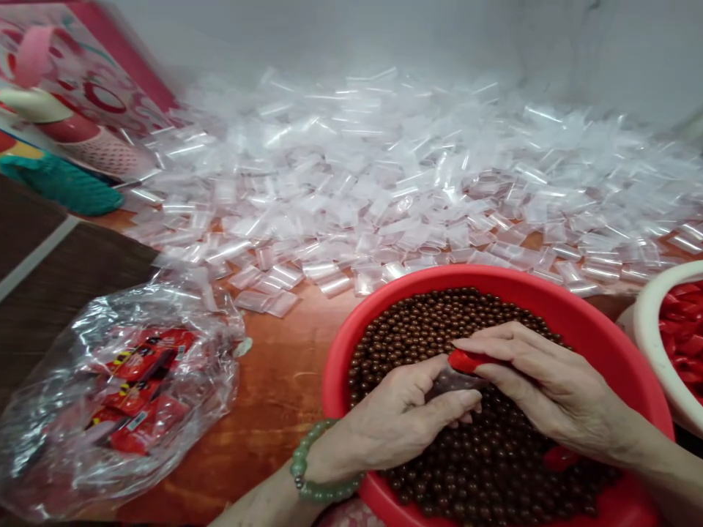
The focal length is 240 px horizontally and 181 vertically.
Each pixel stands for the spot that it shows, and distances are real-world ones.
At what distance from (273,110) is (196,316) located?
1.758ft

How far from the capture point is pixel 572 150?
405 millimetres

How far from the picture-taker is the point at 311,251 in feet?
1.405

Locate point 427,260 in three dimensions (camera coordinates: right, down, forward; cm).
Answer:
(13.8, -0.7, 41.0)

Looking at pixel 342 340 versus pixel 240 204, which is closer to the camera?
pixel 342 340

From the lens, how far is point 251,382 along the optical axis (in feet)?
1.195

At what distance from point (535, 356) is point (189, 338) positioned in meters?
0.434

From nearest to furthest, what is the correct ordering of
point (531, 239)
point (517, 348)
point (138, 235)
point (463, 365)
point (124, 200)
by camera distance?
point (517, 348), point (463, 365), point (531, 239), point (138, 235), point (124, 200)

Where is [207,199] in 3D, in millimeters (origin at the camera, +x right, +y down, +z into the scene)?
(-295, -177, 556)

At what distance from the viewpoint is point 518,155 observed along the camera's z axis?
43.0 centimetres

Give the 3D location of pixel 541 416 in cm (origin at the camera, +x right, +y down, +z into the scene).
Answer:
(11.7, 12.5, 12.7)

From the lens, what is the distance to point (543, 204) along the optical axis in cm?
42.5

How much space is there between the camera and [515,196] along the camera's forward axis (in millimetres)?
430

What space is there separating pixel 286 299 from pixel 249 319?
7.2cm

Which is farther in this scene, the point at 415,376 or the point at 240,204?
the point at 240,204

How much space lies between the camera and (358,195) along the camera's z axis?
44.3 cm

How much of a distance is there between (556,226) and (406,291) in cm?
37.5

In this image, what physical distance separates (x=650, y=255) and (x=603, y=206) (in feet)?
0.488

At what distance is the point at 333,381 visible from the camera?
23.8 cm

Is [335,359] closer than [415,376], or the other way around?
[415,376]

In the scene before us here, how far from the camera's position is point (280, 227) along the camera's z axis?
17.96 inches

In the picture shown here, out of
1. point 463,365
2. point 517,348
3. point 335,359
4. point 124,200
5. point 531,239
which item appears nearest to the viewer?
point 517,348

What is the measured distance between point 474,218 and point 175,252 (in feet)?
1.859
